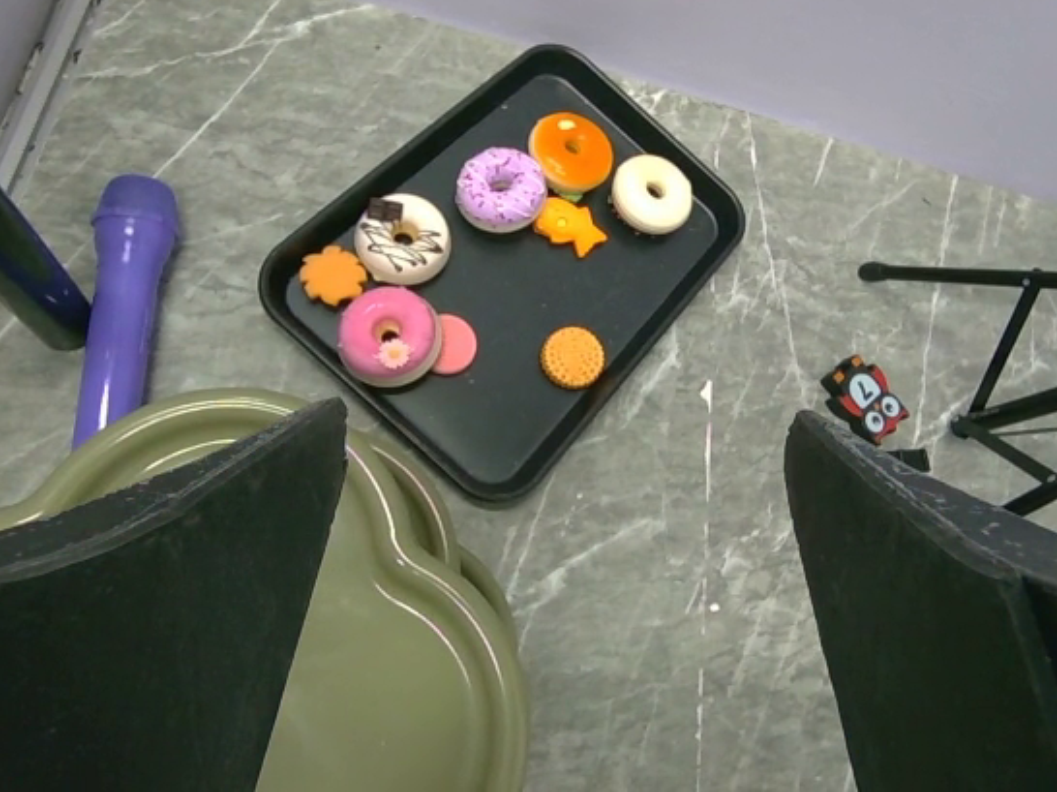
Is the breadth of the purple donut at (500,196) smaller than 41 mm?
no
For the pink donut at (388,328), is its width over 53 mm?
yes
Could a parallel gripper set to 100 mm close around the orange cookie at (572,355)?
yes
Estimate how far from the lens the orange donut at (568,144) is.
609 mm
